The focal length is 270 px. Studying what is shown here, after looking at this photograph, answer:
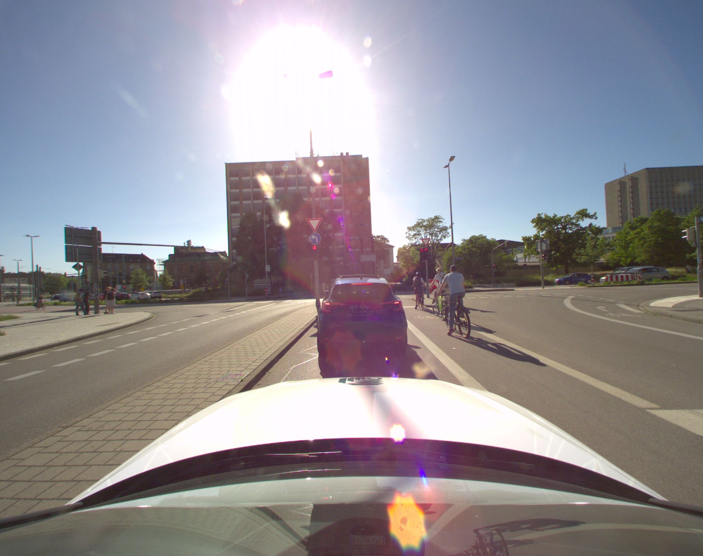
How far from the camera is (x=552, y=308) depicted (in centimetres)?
1112

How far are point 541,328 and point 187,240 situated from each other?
30070 millimetres

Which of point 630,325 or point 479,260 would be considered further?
point 479,260

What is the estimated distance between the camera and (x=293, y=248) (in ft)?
170

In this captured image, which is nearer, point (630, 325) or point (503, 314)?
point (630, 325)

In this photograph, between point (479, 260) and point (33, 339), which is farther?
point (479, 260)

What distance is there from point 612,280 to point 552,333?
2404 cm

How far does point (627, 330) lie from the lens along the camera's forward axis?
694cm

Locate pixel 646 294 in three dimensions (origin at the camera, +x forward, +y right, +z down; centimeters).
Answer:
(1326, 1499, 84)

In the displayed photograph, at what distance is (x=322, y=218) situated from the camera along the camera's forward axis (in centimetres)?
1417

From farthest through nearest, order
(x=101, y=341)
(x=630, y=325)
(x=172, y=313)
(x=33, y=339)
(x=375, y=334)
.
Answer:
(x=172, y=313) > (x=33, y=339) > (x=101, y=341) > (x=630, y=325) > (x=375, y=334)

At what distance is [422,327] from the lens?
26.3ft

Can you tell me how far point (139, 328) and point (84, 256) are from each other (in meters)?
14.3

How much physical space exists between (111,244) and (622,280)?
138ft

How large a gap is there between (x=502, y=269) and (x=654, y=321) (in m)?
44.9

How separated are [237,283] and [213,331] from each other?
63.9 m

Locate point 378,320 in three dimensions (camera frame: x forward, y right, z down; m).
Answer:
(4.95, 0.51, 0.78)

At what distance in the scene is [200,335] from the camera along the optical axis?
815 cm

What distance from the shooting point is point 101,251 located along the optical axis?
66.6ft

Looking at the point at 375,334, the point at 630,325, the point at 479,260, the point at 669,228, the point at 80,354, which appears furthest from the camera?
the point at 669,228

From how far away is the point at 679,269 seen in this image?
4107 cm

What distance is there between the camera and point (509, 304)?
12883 millimetres

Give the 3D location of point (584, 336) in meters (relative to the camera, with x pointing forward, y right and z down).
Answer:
(6.36, 5.64, 1.39)
